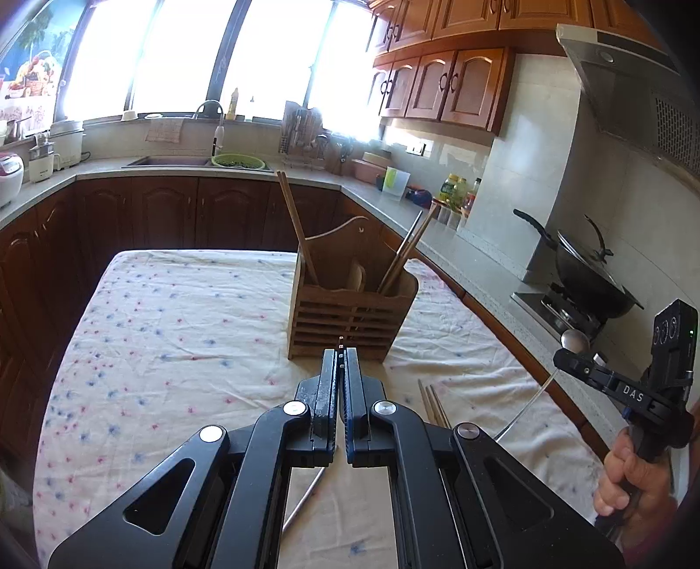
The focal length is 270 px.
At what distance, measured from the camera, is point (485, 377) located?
0.393 metres

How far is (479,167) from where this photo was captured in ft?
3.706

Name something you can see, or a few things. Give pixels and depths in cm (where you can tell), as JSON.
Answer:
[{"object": "slatted wooden utensil holder", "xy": [350, 315], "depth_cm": 32.5}, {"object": "metal fork", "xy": [306, 498], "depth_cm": 19.4}, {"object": "wok", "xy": [586, 272]}, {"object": "spoon", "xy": [574, 340]}, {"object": "flowered tablecloth", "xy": [175, 328], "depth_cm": 33.2}]

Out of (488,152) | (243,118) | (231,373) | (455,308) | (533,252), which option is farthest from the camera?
(243,118)

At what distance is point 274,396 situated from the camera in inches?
11.44

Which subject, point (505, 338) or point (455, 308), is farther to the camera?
point (455, 308)

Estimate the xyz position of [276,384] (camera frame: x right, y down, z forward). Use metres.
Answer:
(-0.072, 0.118, 0.306)

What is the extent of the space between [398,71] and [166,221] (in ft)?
5.165

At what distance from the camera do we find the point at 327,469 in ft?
0.743

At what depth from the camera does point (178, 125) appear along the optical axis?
124.5 cm

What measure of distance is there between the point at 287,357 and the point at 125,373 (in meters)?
0.219

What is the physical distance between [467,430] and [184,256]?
21.89 inches

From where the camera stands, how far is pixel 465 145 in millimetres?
1203

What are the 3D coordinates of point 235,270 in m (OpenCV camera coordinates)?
(-0.195, -0.033, 0.496)

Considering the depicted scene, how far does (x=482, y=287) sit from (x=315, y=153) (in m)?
1.343

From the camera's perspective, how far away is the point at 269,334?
0.380 m

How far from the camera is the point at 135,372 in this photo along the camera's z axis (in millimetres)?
248

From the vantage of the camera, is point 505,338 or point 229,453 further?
point 505,338
